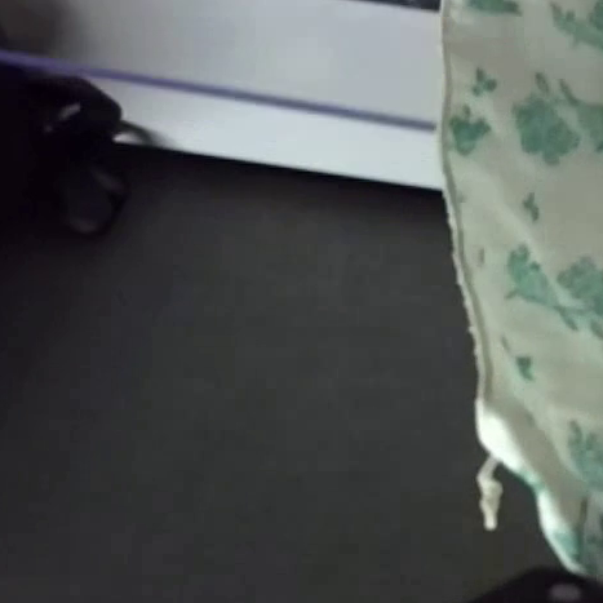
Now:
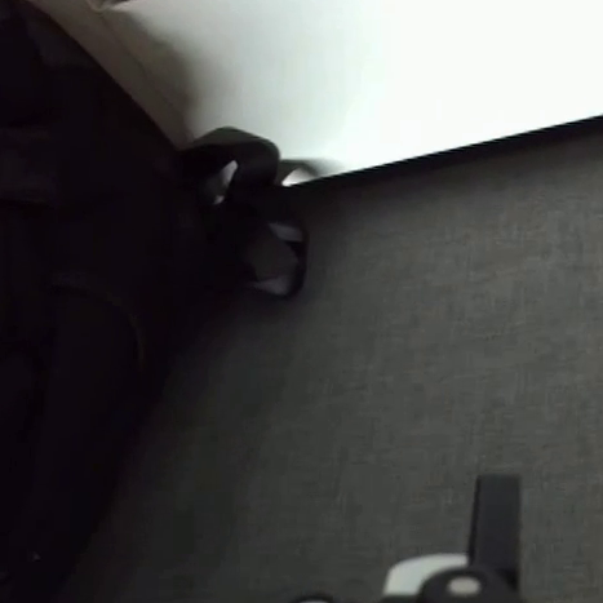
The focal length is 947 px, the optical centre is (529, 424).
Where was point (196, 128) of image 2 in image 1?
[52, 69]
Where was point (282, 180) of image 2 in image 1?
[114, 135]
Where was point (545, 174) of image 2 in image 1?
[346, 210]
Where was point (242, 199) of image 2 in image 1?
[72, 140]
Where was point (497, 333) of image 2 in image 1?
[274, 327]
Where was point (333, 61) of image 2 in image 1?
[198, 64]
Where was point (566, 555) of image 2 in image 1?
[286, 515]
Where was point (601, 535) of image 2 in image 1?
[318, 506]
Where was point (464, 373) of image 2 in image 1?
[238, 351]
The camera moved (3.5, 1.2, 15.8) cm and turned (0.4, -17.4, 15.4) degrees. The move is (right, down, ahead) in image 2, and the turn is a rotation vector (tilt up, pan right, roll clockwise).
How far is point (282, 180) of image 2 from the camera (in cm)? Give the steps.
In image 1: (114, 135)
Lens distortion: small
With the camera's turn undone = (114, 135) rotated by (-0.4, 17.4, -15.4) degrees = (369, 241)
Disparity in x = 369 - 282 = 87 px
Pixels from centre = 369 - 529 = -160 px
Depth = (focal length * move right - pixels from centre * move ahead) / disparity = (947 * 3.5 - (-160) * 15.8) / 87 = (3314.5 - (-2528)) / 87 = 5842.5 / 87 = 67.2 cm
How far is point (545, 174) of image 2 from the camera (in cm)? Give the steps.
In image 1: (346, 210)
Lens distortion: small
With the camera's turn undone = (346, 210) rotated by (-0.4, 17.4, -15.4) degrees = (585, 238)
Disparity in y = 238 - 174 = 64 px
Pixels from centre = 238 - 424 = -186 px
Depth = (focal length * move down - pixels from centre * move ahead) / disparity = (947 * 1.2 - (-186) * 15.8) / 64 = (1136.4 - (-2938.8)) / 64 = 4075.2 / 64 = 63.7 cm
